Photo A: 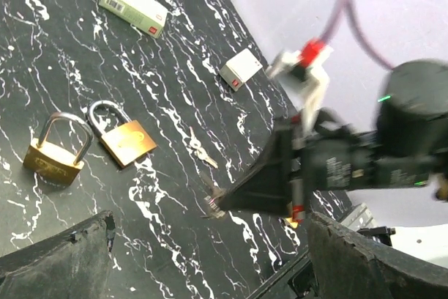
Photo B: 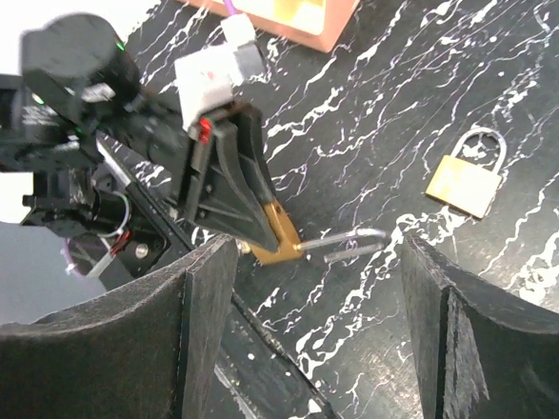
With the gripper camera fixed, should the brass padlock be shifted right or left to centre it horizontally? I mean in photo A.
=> right
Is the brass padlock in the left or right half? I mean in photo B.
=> right
